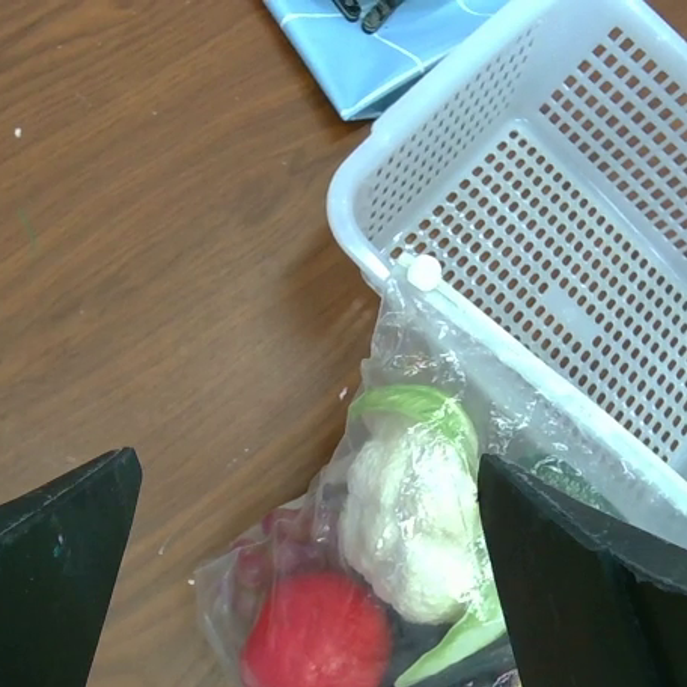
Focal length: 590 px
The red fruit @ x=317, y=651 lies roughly 7 inches from the fingertips.
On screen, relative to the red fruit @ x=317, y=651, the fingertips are higher.
